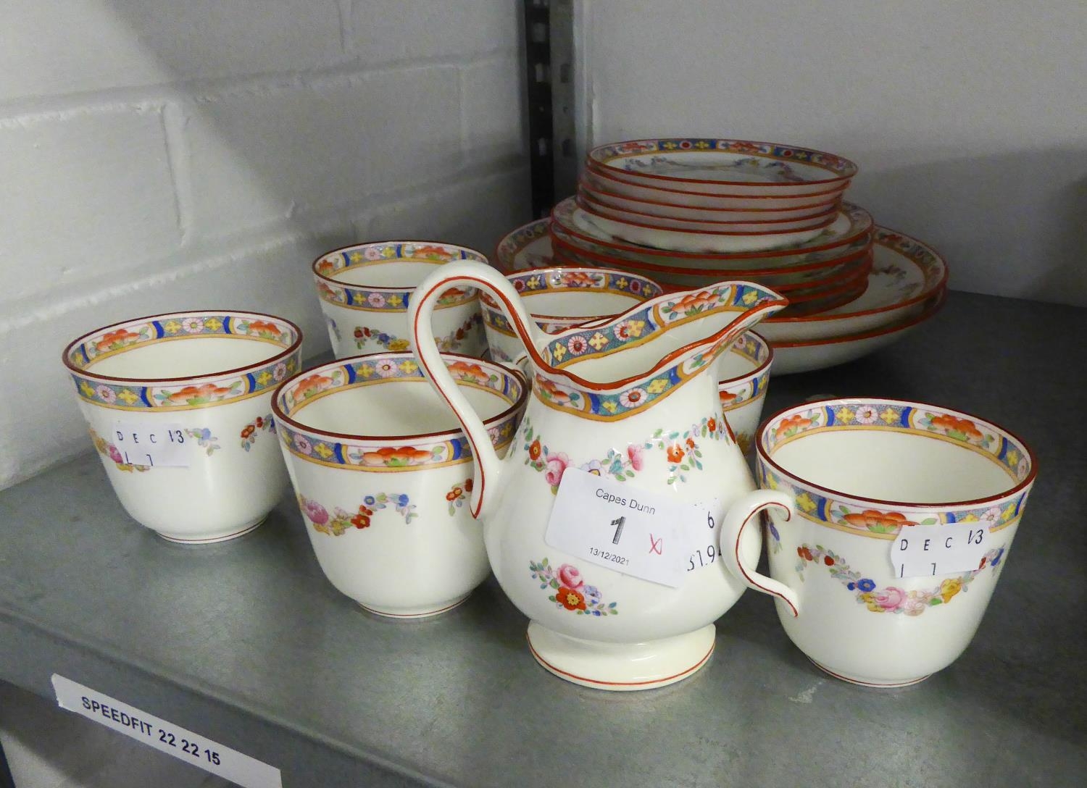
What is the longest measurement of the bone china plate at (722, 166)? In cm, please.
12.0
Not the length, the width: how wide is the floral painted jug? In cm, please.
11.1
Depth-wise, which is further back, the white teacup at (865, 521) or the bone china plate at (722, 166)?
bone china plate
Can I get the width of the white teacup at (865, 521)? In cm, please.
7.5
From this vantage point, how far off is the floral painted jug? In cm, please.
47.8
